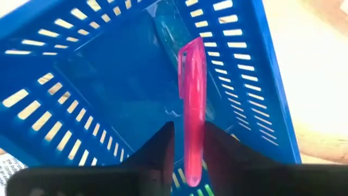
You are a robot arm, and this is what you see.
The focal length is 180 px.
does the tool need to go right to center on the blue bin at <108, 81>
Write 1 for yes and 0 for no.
0
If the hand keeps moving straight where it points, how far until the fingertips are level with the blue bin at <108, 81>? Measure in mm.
24
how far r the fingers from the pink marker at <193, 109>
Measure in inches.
0.7
